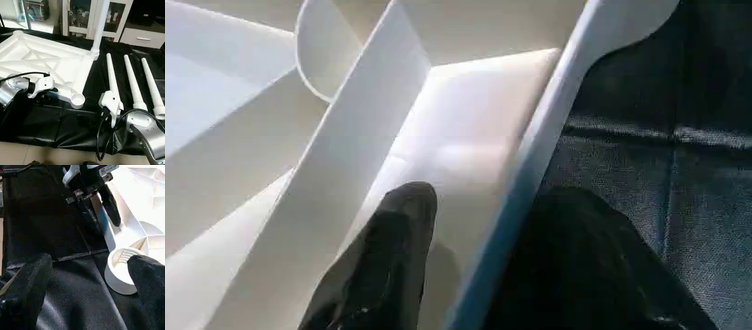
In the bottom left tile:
(1) I'm trying to figure out if the surface at (x=159, y=200) or the surface at (x=95, y=228) is closer to the camera. Which? Return JSON.
Solution: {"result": "surface at (x=95, y=228)"}
(2) Distance from the surface at (x=159, y=200) to the surface at (x=95, y=228) (mm)? Roughly is fine. Return JSON.
Solution: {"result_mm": 194}
(3) I need to know: is the surface at (x=99, y=234) over 140 millimeters from the camera? Return JSON.
Solution: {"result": true}
(4) What's the distance to the surface at (x=116, y=213) from the camera position (mm)? Roughly is fine. Return JSON.
Solution: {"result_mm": 238}
(5) What's the length of the vector from the surface at (x=99, y=234) to the surface at (x=116, y=213) (mm)? Roughly is fine. Return JSON.
Solution: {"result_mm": 47}
